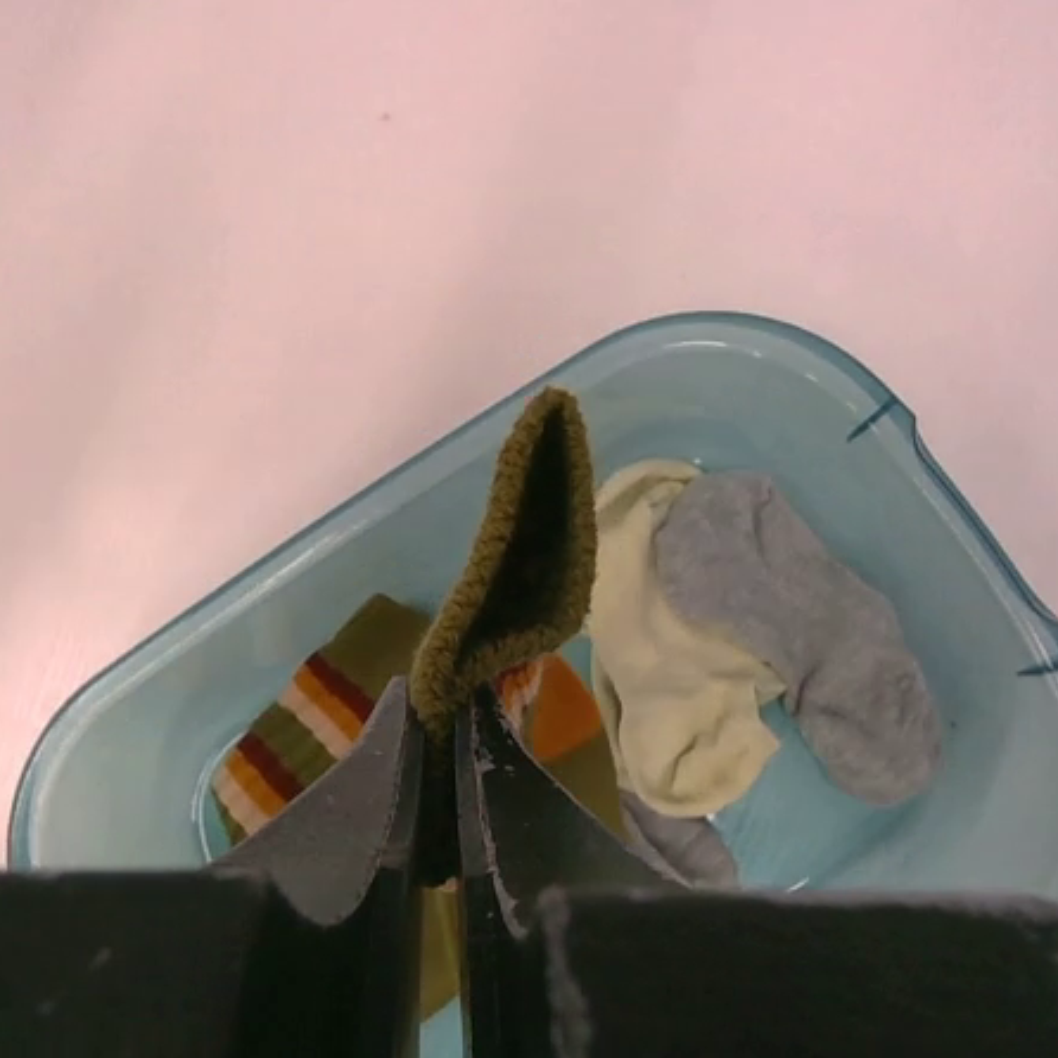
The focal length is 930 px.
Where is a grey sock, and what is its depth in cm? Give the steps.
Position in the image: (738, 561)
Edges: (679, 496), (933, 769)
Size in the image = √((933 − 679)² + (769 − 496)²) = 373 px
Actual size ≈ 14.4 cm
Distance from the camera = focal length × actual size / size in the image = 930 × 14.4 / 373 = 35.9 cm
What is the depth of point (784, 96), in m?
0.418
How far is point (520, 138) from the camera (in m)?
0.430
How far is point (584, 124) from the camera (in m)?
0.427
